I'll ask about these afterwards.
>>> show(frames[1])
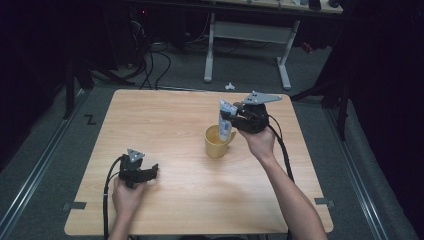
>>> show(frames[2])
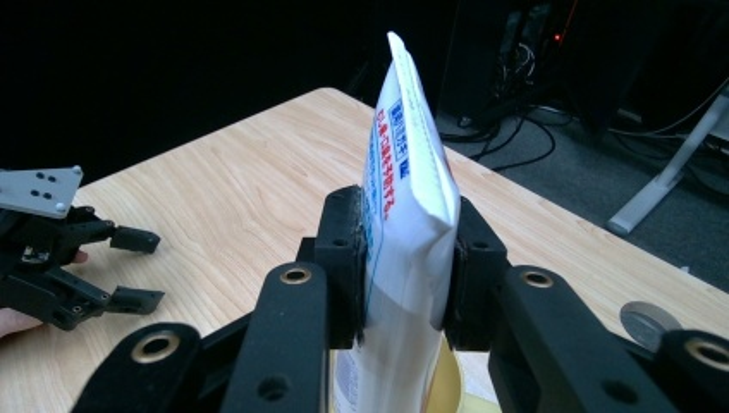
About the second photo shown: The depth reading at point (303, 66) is four feet.
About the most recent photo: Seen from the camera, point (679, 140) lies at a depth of five feet.
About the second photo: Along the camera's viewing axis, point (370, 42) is five feet out.
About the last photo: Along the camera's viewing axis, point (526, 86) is six feet out.
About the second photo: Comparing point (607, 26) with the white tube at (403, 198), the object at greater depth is point (607, 26).
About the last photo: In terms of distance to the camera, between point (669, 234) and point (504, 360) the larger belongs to point (669, 234).
